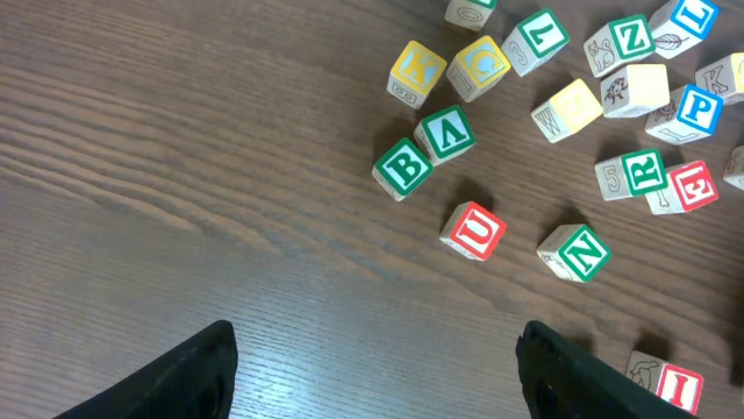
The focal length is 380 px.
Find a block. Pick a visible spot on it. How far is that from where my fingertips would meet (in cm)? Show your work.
Where the fingertips would meet: at (371, 343), depth ≈ 9.5 cm
Block: at (420, 65), depth ≈ 25.9 cm
Forward = object depth - fingertip depth = 25.9 - 9.5 = 16.4 cm
Right of the fingertips ≈ 3.2 cm
Down from the fingertips ≈ -13.3 cm
Straight-line distance = sqrt(forward^2 + right^2 + down^2) = sqrt(16.4^2 + 3.2^2 + (-13.3)^2) = 21.4 cm
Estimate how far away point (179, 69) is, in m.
0.280
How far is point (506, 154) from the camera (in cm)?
29.0
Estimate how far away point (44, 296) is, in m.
0.261
